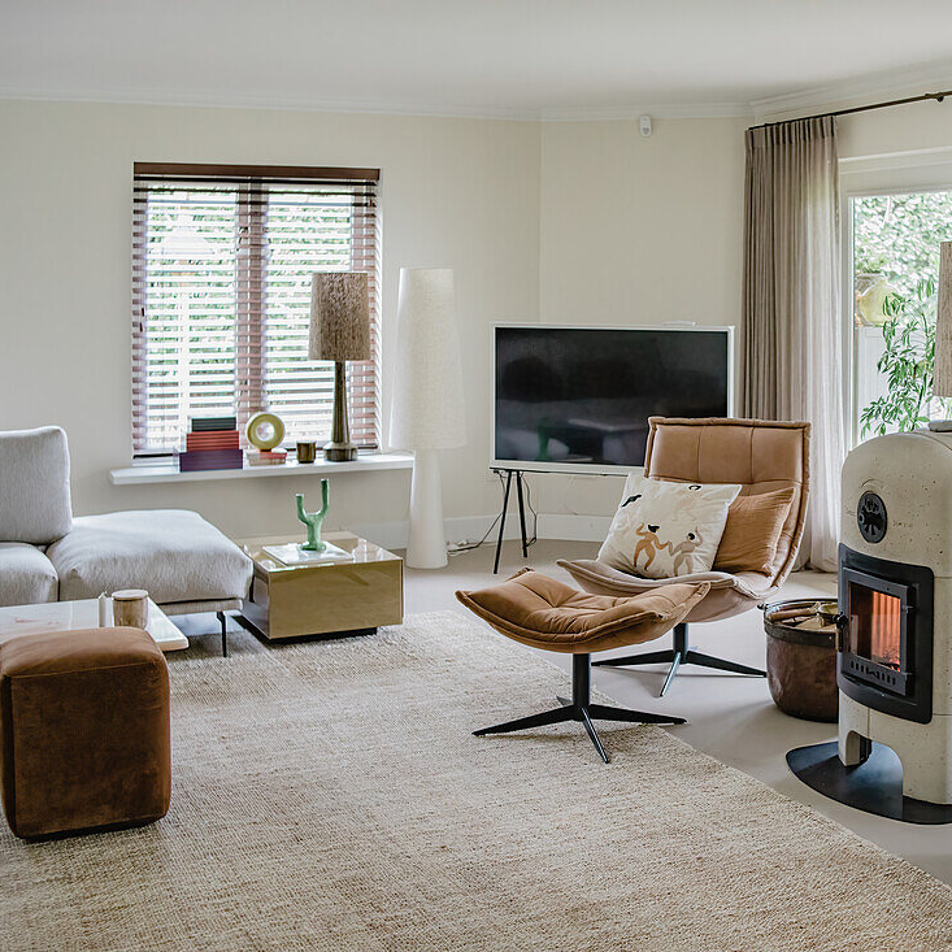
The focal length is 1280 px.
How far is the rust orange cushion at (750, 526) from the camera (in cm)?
450.4
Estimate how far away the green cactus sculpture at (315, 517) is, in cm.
520.3
